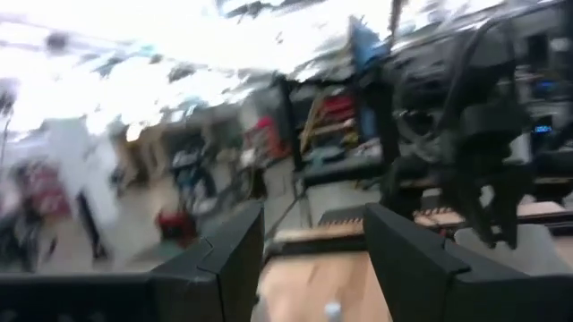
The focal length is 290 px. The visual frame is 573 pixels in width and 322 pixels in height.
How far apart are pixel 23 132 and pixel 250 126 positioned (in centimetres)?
290.1

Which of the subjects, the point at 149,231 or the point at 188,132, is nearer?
the point at 149,231

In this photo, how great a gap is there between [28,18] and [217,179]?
9.800ft

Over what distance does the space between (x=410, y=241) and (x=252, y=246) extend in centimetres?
4.3

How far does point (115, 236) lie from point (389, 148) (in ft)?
13.852

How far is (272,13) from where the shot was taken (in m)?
4.215

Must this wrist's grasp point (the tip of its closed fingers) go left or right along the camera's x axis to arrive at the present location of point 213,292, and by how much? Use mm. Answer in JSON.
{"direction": "left", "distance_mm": 25}

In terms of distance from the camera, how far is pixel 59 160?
362.1 centimetres

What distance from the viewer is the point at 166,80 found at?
173.65 inches

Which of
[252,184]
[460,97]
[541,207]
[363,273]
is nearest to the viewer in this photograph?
[460,97]

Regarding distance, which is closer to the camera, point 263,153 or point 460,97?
point 460,97

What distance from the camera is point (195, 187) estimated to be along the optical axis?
4.518 meters

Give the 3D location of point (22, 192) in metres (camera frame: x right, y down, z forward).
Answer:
(-3.056, 0.335, 3.294)

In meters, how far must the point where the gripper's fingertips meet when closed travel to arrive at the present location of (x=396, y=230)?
0.035

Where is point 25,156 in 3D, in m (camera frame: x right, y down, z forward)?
(-3.127, -0.089, 3.405)

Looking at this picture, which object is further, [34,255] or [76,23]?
[76,23]

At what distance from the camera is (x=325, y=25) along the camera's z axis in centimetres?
425.6

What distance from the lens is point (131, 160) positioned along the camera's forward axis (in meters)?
4.129

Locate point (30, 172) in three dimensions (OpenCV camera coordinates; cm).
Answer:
(-306.0, 10.2, 340.0)

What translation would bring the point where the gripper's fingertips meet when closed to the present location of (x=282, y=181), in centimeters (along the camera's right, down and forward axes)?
(-11.8, 27.4, 475.4)

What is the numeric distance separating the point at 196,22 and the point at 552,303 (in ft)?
15.617

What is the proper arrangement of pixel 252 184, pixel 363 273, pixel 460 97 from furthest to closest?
1. pixel 252 184
2. pixel 363 273
3. pixel 460 97

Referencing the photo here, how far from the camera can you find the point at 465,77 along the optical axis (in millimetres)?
325

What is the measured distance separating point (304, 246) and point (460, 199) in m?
0.544

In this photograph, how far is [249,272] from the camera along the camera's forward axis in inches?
3.22

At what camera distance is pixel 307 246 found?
0.799 m

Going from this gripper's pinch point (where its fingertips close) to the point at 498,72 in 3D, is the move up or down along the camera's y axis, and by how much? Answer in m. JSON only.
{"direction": "up", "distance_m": 0.119}
